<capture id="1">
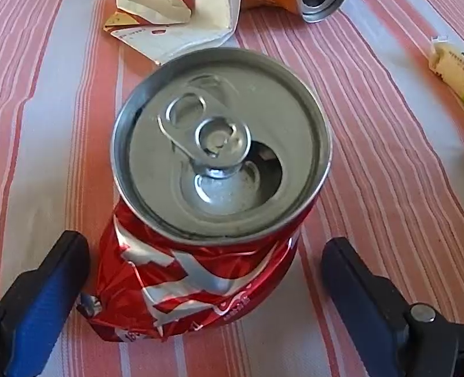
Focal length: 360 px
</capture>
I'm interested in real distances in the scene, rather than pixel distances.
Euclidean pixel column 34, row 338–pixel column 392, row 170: 149 mm
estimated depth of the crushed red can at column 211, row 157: 87 mm
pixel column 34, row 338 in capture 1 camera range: 71 mm
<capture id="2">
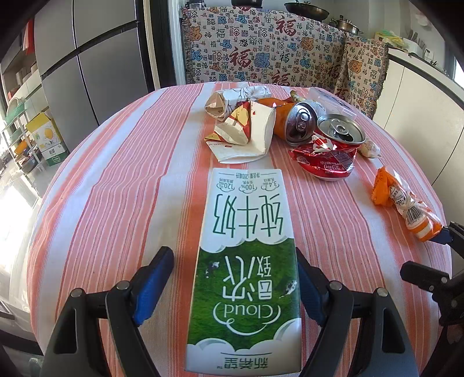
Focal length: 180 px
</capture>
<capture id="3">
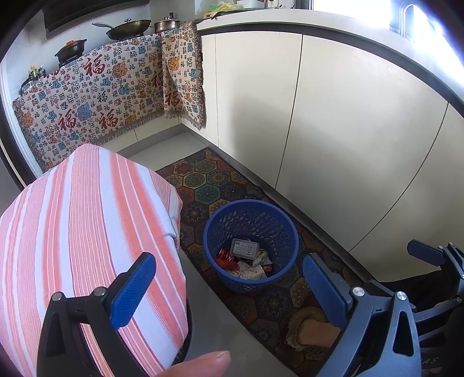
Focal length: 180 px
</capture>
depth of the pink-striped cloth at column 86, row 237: 195 mm
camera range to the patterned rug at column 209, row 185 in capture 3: 906 mm
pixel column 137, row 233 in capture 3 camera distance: 201 mm
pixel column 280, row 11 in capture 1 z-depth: 210 mm
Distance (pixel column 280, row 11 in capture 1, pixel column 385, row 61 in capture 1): 76 mm
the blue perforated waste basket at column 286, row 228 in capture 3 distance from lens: 491 mm
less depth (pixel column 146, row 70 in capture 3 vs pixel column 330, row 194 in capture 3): pixel column 330, row 194 in capture 3
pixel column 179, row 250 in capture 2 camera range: 120 mm
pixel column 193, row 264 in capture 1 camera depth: 86 mm
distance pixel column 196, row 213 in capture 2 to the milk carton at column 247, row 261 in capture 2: 74 mm
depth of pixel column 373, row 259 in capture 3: 452 mm
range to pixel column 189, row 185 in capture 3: 910 mm
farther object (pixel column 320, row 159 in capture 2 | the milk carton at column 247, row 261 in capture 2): pixel column 320, row 159 in capture 2
